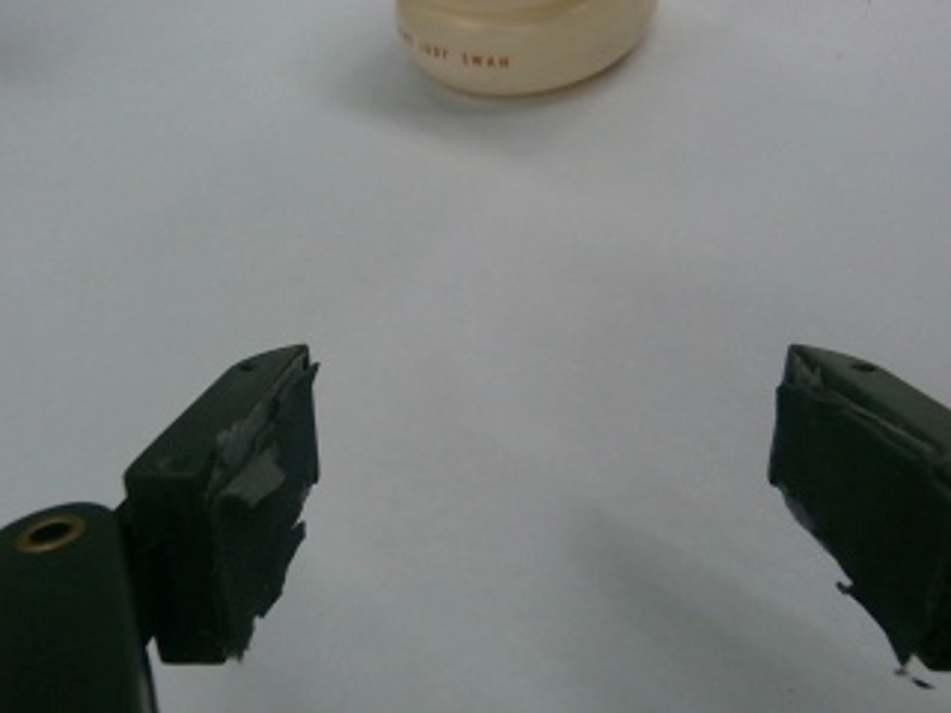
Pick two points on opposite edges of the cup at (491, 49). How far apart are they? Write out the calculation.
Real size: about 8.3 cm
Edge pixels: (411, 49), (634, 49)
Apparent size = 634 - 411 = 223 px
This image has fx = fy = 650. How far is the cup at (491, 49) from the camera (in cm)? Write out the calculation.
Depth = focal length * real size / apparent size = 650 * 8.3 / 223 = 24.2 cm
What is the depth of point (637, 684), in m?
0.13
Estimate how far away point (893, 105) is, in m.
0.21
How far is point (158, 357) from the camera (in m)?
0.20
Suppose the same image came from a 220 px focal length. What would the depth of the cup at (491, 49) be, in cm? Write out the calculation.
Depth = focal length * real size / apparent size = 220 * 8.3 / 223 = 8.2 cm
